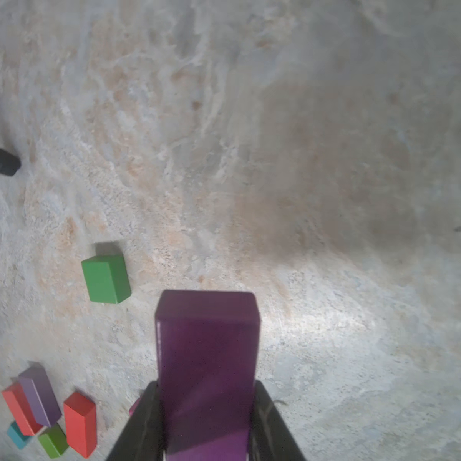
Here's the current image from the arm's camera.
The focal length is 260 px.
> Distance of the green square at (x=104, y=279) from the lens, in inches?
I'd estimate 7.6 in.
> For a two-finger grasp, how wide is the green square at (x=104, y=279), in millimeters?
My estimate is 34 mm.
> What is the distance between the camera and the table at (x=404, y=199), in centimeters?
I'd estimate 11.3 cm.
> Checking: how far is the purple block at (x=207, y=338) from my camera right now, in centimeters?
7.5 cm or so.
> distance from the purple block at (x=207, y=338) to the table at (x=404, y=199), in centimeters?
Around 10.4 cm, point to point.
